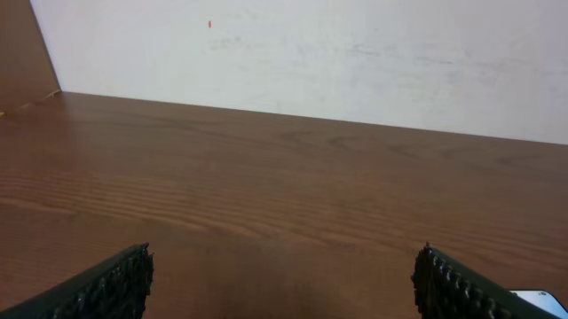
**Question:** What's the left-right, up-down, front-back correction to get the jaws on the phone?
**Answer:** Right: 9.4 inches, then down: 6.4 inches, then forward: 4.5 inches.

